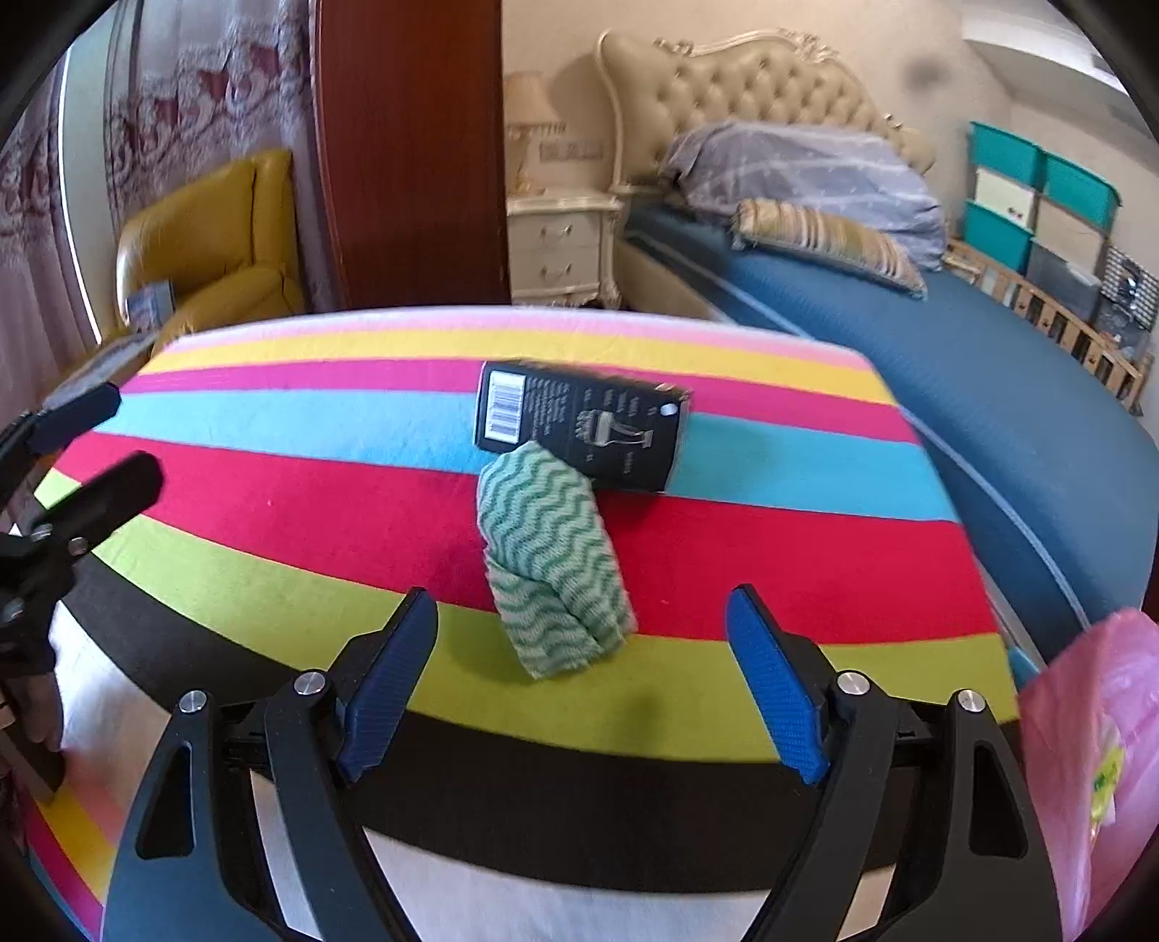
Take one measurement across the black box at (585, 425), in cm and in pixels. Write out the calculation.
Real size ≈ 8.3 cm
Endpoints: (476, 406), (679, 443)
Size in pixels = √((679 - 476)² + (443 - 406)²) = 206 px
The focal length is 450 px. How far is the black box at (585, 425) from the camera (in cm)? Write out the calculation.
Distance from the camera = focal length · real size / size in pixels = 450 · 8.3 / 206 = 18.1 cm
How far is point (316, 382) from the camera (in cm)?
26.8
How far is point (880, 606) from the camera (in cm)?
14.6
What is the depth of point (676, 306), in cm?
132.4
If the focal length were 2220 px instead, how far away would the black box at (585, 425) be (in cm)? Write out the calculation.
Distance from the camera = focal length · real size / size in pixels = 2220 · 8.3 / 206 = 89.4 cm
